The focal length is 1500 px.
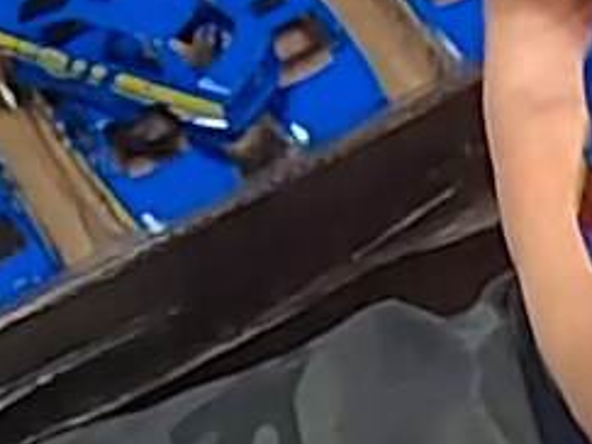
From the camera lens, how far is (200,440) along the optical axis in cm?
54.6

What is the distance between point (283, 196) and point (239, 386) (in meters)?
0.08

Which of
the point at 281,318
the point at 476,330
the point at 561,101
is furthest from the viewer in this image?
the point at 281,318

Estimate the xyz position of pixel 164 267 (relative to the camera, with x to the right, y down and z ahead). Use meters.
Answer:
(-0.051, 0.017, 0.589)

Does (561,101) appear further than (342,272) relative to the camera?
No

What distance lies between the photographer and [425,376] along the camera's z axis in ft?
1.77

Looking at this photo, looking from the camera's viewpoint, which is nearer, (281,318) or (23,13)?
(23,13)

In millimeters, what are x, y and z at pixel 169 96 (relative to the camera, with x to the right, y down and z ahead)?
(-48, -48, 585)

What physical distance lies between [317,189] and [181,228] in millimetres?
59

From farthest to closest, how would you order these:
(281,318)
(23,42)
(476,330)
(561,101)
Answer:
(281,318) → (23,42) → (476,330) → (561,101)

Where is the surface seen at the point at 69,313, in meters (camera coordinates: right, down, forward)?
(-0.086, 0.035, 0.582)

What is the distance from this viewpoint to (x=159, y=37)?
594 mm

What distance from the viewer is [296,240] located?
62.6cm

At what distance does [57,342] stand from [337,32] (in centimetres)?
17.7

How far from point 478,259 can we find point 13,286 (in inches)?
8.93

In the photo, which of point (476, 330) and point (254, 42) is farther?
point (254, 42)

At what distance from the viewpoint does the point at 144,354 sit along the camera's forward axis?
63.6 centimetres

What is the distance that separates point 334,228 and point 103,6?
134 millimetres

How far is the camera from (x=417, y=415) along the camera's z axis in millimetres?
526

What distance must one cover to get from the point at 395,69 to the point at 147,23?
0.12 meters

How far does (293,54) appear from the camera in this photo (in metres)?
0.67

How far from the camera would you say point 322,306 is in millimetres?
680

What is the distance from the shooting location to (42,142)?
0.64 metres
